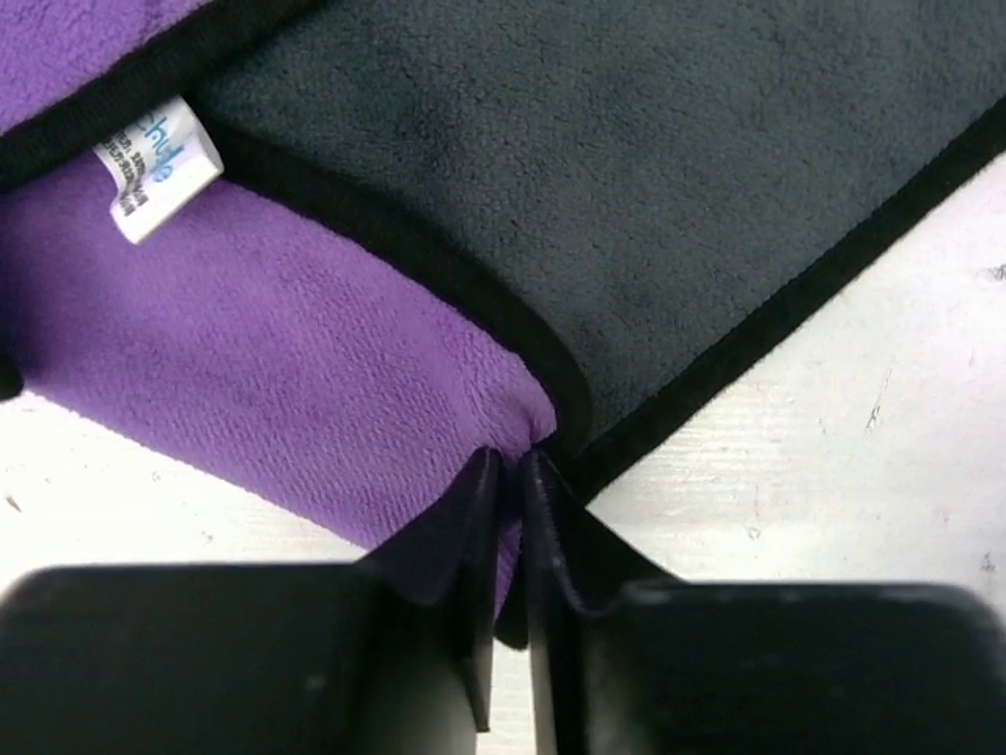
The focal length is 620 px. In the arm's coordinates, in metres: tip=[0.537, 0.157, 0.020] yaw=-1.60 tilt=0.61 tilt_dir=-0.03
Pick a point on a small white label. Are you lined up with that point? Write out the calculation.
Small white label: pixel (162, 158)
Spot straight below the gripper: (509, 461)
Error right in the image ≈ -0.065 m
Error up in the image ≈ 0.067 m
Image right, in the arm's axes = (cos(yaw), sin(yaw)) = (cos(-1.60), sin(-1.60)) = (-0.029, -1.000)
Image up, in the arm's axes = (-sin(yaw), cos(yaw)) = (1.000, -0.029)
Move = error right * image right + error up * image up = -0.065 * (-0.029, -1.000) + 0.067 * (1.000, -0.029) = (0.069, 0.063) m
Target = tip + move = (0.537, 0.157) + (0.069, 0.063) = (0.606, 0.220) m
Distance to move = sqrt(0.069^2 + 0.063^2) = 0.093 m
Lined up (within 0.02 m)? 0.093 >= 0.02, so no
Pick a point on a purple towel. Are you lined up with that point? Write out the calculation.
Purple towel: pixel (242, 342)
Spot straight below the gripper: (509, 461)
Error right in the image ≈ -0.058 m
Error up in the image ≈ 0.030 m
Image right, in the arm's axes = (cos(yaw), sin(yaw)) = (cos(-1.60), sin(-1.60)) = (-0.029, -1.000)
Image up, in the arm's axes = (-sin(yaw), cos(yaw)) = (1.000, -0.029)
Move = error right * image right + error up * image up = -0.058 * (-0.029, -1.000) + 0.030 * (1.000, -0.029) = (0.032, 0.057) m
Target = tip + move = (0.537, 0.157) + (0.032, 0.057) = (0.569, 0.214) m
Distance to move = sqrt(0.032^2 + 0.057^2) = 0.065 m
Lined up (within 0.02 m)? 0.065 >= 0.02, so no
